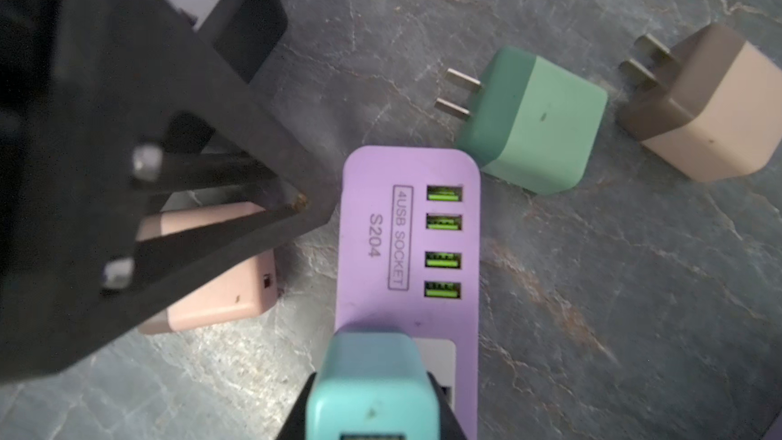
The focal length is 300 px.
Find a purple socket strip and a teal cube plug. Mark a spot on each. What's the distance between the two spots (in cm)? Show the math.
Purple socket strip: pixel (385, 236), depth: about 10.6 cm
Teal cube plug: pixel (532, 116), depth: about 11.4 cm
Offset in the image plane: about 6.9 cm
Depth offset = 11.4 - 10.6 = 0.8 cm
Straight-line distance = sqrt(offset in the image plane^2 + depth offset^2) = sqrt(6.9^2 + 0.8^2) = 6.9 cm
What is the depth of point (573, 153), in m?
0.114
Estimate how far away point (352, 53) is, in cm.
14.4
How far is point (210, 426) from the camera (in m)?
0.129
